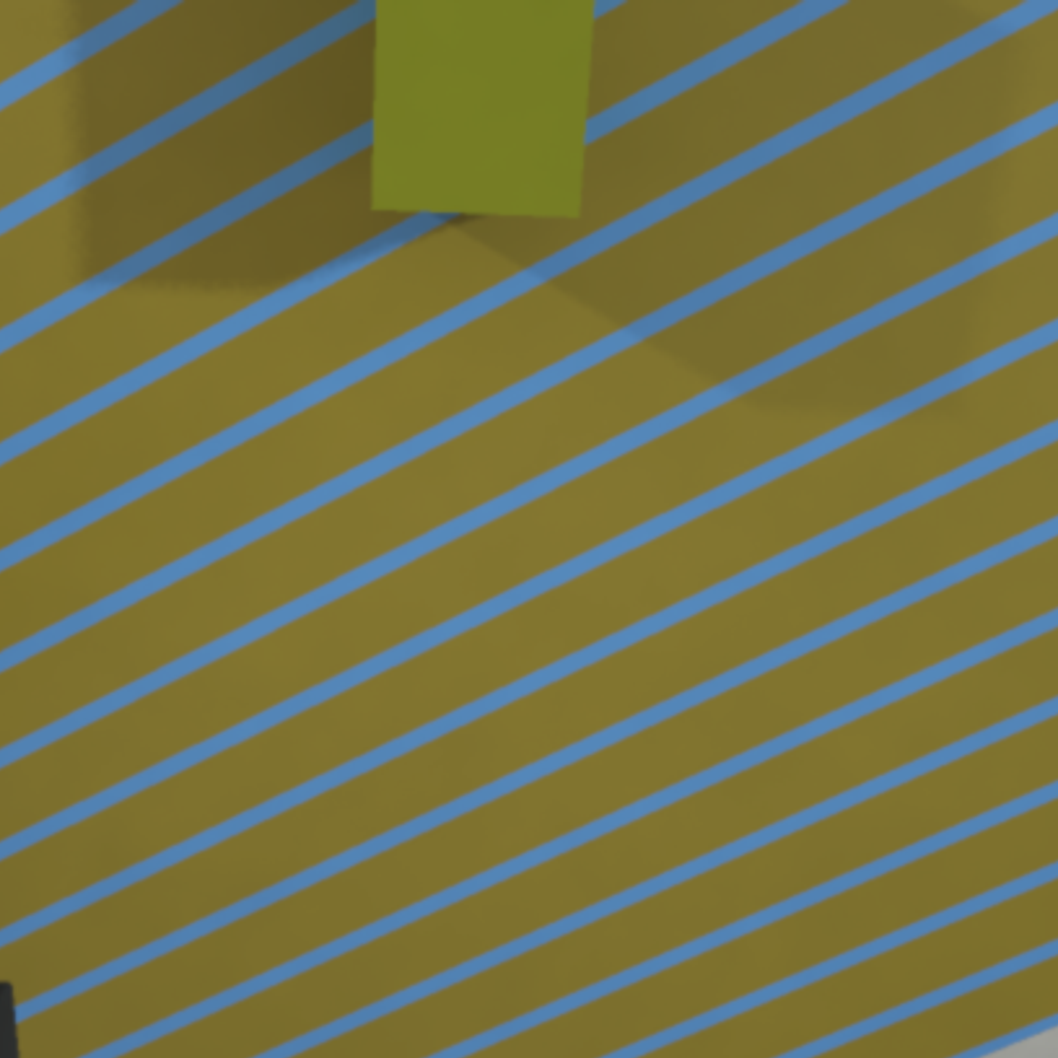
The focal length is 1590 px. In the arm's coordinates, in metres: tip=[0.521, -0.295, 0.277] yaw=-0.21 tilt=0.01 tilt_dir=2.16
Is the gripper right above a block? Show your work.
Block: at (481, 105)
Spot straight below the gripper: (470, 325)
Gap right in the picture ≈ -0.001 m
Gap up in the picture ≈ 0.052 m
Picture right, in the arm's axes = (cos(yaw), sin(yaw)) = (cos(-0.21), sin(-0.21)) = (0.978, -0.208)
Picture up, in the arm's axes = (-sin(yaw), cos(yaw)) = (0.208, 0.978)
Move = gap right × picture right + gap up × picture up = -0.001 × (0.978, -0.208) + 0.052 × (0.208, 0.978) = (0.010, 0.051) m
Goal = tip + move = (0.521, -0.295) + (0.010, 0.051) = (0.531, -0.244) m
Length of the move = √(0.010² + 0.051²) = 0.052 m
Lined up (within 0.02 m)? 0.052 ≥ 0.02, so no
